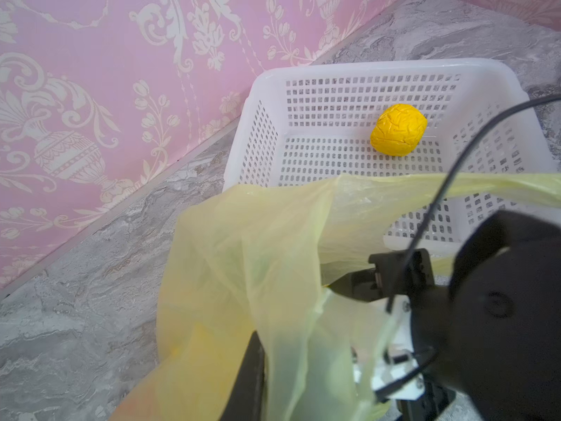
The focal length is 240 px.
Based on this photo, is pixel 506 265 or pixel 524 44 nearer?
pixel 506 265

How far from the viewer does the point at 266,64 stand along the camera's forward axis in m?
0.48

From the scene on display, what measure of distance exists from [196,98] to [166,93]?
0.06 metres

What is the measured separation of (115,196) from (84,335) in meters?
0.23

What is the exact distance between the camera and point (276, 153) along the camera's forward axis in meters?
0.43

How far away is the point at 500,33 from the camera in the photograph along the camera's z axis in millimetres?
493

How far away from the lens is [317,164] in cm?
41.5

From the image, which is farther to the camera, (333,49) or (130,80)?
(333,49)

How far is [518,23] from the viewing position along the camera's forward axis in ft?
1.64

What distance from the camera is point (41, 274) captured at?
0.40 meters

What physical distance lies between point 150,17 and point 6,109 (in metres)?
0.21

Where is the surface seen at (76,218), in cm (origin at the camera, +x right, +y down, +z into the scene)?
(-39.0, 1.3, 42.8)

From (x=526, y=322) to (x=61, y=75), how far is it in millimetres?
461

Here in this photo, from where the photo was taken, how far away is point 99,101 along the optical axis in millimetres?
335

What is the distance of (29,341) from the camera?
35.6 cm

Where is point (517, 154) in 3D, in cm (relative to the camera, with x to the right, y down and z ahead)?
(26.7, -5.9, 28.2)

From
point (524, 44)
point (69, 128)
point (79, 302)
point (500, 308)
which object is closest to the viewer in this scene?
point (500, 308)
